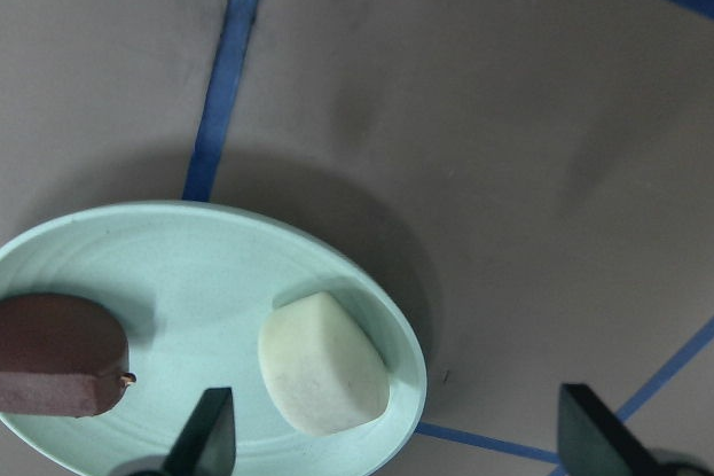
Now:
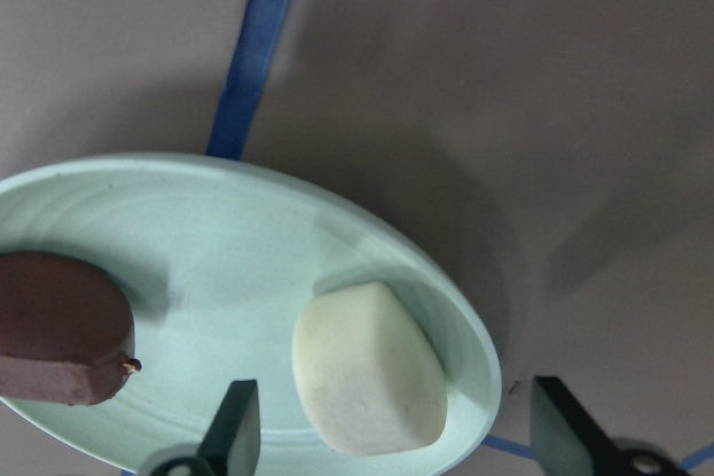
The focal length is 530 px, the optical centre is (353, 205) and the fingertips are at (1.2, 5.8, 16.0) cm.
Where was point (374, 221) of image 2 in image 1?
[314, 241]
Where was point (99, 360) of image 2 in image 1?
[102, 372]
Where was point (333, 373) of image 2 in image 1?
[291, 363]
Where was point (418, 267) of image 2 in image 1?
[353, 276]
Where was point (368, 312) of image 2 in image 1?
[315, 313]
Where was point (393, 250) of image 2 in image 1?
[332, 264]
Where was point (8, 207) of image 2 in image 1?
[27, 253]
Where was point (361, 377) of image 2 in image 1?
[312, 363]
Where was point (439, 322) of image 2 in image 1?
[374, 321]
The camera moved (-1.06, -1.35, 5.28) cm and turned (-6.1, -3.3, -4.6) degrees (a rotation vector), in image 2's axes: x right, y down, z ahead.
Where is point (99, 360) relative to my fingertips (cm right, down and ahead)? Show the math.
Match in image 1: (102, 372)
Lens distortion: small
With the camera's turn undone = (102, 372) rotated by (6.1, 3.3, 4.6) degrees = (134, 290)
Parallax in y = 290 - 360 = -70 px
Pixels from centre = 290 - 205 = 85 px
Depth = (focal length * move down - pixels from centre * move ahead) / parallax = (530 * (-1.35) - 85 * 5.28) / (-70) = (-715.5 - 448.8) / (-70) = -1164.3 / (-70) = 16.6 cm
Right of the camera = (x - centre x) * depth / focal length = (99 - 353) * 16.6 / 530 = -8.0 cm
Down from the camera = (y - centre y) * depth / focal length = (360 - 205) * 16.6 / 530 = 4.9 cm
Offset = (right, down, depth) - fingertips = (-8.0, 4.9, 16.6) - (1.2, 5.8, 16.0) = (-9.2, -0.9, 0.6) cm
Between the fingers? no
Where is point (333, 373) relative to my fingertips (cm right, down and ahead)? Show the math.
Match in image 1: (291, 363)
Lens distortion: small
With the camera's turn undone = (291, 363) rotated by (6.1, 3.3, 4.6) degrees = (313, 299)
Parallax in y = 299 - 373 = -74 px
Pixels from centre = 299 - 205 = 94 px
Depth = (focal length * move down - pixels from centre * move ahead) / parallax = (530 * (-1.35) - 94 * 5.28) / (-74) = (-715.5 - 496.32) / (-74) = -1211.82 / (-74) = 16.4 cm
Right of the camera = (x - centre x) * depth / focal length = (333 - 353) * 16.4 / 530 = -0.6 cm
Down from the camera = (y - centre y) * depth / focal length = (373 - 205) * 16.4 / 530 = 5.2 cm
Offset = (right, down, depth) - fingertips = (-0.6, 5.2, 16.4) - (1.2, 5.8, 16.0) = (-1.8, -0.6, 0.4) cm
Between the fingers? yes
